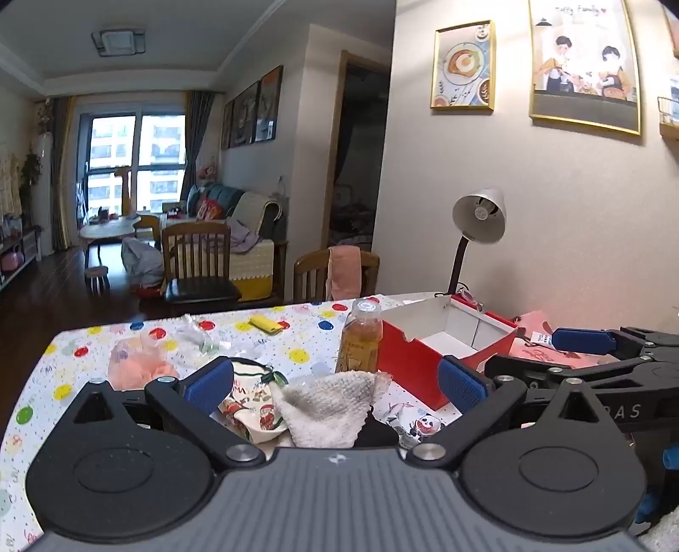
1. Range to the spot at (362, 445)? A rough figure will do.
About 0.4 metres from the camera.
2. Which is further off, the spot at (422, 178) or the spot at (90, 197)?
the spot at (90, 197)
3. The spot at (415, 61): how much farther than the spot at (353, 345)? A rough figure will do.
About 0.6 metres further away.
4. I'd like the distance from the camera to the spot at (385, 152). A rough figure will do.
I'd estimate 1.4 metres.
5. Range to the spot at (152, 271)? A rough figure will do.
Close to 2.3 metres.
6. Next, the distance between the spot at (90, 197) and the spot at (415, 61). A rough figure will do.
4.6 metres or so.
